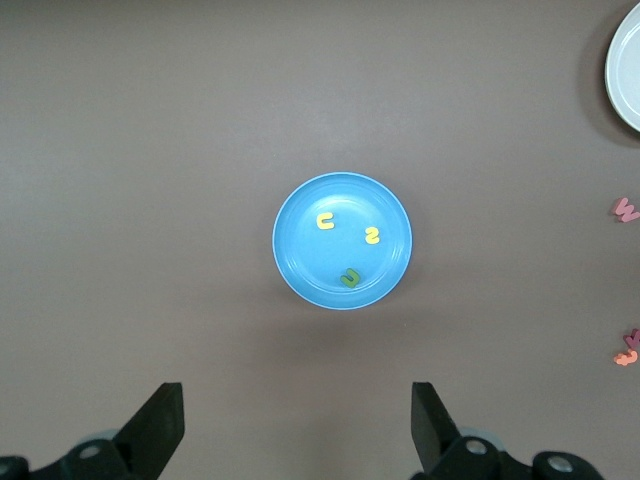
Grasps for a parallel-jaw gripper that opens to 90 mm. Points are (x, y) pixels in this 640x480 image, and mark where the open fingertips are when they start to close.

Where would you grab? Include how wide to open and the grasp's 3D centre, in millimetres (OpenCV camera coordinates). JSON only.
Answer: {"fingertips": [[357, 240], [415, 238]], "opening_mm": 84, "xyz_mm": [93, -7, 566]}

